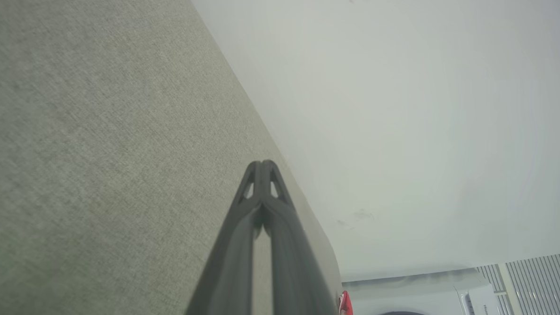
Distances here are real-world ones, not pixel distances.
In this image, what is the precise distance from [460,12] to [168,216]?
68.0 cm

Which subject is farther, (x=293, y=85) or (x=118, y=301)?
(x=293, y=85)

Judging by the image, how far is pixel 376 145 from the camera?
2.338 ft

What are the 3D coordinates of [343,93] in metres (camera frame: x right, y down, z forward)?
(0.172, -0.173, 0.620)

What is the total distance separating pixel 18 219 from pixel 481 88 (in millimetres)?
833

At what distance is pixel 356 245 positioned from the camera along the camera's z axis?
1.05m

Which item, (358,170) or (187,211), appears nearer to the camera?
(187,211)

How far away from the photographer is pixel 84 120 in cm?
14.3

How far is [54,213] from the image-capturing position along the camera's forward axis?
0.12 m

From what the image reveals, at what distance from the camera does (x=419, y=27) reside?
0.51m

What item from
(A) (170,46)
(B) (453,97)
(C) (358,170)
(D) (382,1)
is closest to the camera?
(A) (170,46)

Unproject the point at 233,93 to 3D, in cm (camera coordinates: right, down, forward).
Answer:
(-7.0, -9.7, 34.6)

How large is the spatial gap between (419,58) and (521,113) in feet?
1.15

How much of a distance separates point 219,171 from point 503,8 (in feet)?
2.25

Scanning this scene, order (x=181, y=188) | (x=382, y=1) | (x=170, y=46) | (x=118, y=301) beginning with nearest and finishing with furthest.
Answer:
1. (x=118, y=301)
2. (x=181, y=188)
3. (x=170, y=46)
4. (x=382, y=1)

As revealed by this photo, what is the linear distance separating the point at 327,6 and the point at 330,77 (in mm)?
160

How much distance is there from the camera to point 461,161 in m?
0.72

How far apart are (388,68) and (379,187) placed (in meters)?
0.42

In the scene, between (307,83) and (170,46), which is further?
(307,83)

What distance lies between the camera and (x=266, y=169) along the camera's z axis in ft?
0.32

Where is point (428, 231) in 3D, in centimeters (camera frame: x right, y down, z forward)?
(60.2, 30.2, 94.5)

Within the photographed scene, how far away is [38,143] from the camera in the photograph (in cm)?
11.9

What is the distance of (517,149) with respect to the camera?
2.239 feet
